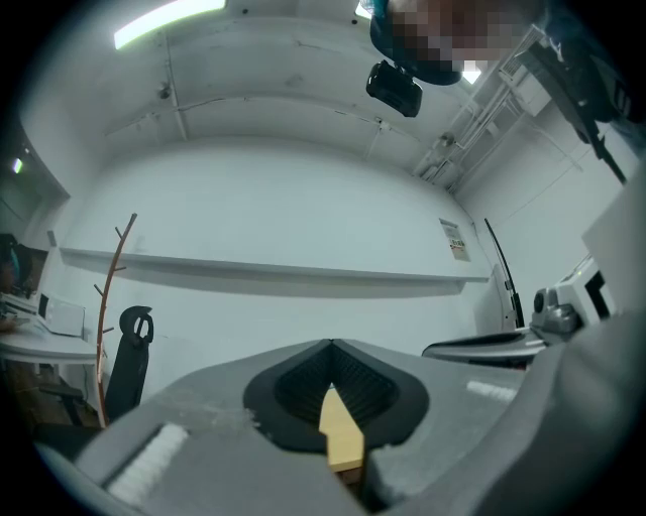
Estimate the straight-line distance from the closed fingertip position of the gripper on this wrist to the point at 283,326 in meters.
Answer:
0.851

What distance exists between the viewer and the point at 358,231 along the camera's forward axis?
110.0cm

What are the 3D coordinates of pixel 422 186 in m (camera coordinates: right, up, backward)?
(1.309, 0.973, -1.730)

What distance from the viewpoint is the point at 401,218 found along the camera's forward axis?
1296mm

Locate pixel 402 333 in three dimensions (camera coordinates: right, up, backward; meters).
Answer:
(0.571, -0.548, -0.991)

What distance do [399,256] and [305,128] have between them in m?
1.662

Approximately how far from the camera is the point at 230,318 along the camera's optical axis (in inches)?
30.85

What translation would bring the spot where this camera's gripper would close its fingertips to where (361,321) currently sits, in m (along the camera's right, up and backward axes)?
(0.239, -0.368, -0.851)

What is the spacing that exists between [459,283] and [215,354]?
7.369 ft

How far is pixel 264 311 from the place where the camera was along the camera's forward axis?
2.796ft

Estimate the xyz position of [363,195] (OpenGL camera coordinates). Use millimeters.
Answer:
(354, 585, -1301)

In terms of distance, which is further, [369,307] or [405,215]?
[405,215]

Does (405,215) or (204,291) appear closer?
(204,291)

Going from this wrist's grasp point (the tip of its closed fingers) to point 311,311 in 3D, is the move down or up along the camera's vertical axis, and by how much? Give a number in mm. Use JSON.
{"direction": "down", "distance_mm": 277}

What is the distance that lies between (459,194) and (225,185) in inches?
118.99

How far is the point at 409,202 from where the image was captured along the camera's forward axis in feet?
4.789

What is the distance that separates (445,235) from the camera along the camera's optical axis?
1.406 m

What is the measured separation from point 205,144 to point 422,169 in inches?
107.36

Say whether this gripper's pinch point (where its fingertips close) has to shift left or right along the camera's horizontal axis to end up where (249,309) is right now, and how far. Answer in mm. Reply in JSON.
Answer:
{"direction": "left", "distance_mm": 457}

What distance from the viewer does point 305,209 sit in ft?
3.517

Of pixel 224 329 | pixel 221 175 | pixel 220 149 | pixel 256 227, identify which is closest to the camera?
pixel 224 329

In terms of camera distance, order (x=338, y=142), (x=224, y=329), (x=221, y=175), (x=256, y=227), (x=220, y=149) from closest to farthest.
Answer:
1. (x=224, y=329)
2. (x=256, y=227)
3. (x=221, y=175)
4. (x=220, y=149)
5. (x=338, y=142)

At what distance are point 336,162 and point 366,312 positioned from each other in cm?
146.8

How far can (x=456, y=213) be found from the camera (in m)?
1.730

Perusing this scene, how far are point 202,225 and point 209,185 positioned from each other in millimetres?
402

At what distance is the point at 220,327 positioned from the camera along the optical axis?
749 millimetres
